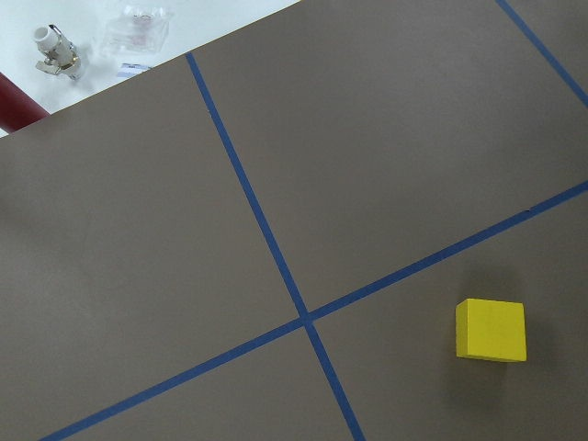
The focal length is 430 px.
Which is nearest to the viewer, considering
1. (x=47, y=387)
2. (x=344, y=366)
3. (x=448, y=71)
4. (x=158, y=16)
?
(x=344, y=366)

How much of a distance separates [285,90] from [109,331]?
36.2cm

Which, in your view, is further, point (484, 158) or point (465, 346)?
point (484, 158)

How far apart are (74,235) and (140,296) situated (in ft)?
0.400

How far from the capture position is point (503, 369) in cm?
41.9

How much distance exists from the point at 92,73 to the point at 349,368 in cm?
63.8

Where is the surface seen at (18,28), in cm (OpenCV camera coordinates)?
(-50.8, -35.9, 78.1)

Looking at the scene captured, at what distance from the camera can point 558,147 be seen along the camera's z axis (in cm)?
48.3

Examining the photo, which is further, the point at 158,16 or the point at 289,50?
the point at 158,16

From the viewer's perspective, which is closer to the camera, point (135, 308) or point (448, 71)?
point (135, 308)

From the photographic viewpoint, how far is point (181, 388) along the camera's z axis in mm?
453

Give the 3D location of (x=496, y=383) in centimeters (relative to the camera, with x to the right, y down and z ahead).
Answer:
(19.8, 15.8, 41.6)

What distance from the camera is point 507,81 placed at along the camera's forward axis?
1.696 feet

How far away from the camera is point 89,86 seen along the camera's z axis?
2.357 ft

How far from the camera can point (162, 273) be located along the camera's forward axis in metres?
0.497

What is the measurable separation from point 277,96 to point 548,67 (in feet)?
1.093

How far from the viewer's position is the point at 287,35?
0.582 metres

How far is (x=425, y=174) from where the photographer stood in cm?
49.3

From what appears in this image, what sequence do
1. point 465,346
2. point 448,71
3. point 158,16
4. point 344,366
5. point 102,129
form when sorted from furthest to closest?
point 158,16
point 102,129
point 448,71
point 344,366
point 465,346

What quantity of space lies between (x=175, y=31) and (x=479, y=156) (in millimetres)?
544

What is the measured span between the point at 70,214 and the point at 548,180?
22.43 inches

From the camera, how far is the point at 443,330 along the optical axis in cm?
43.7

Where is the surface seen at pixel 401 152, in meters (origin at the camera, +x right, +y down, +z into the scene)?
(0.128, -0.082, 0.505)
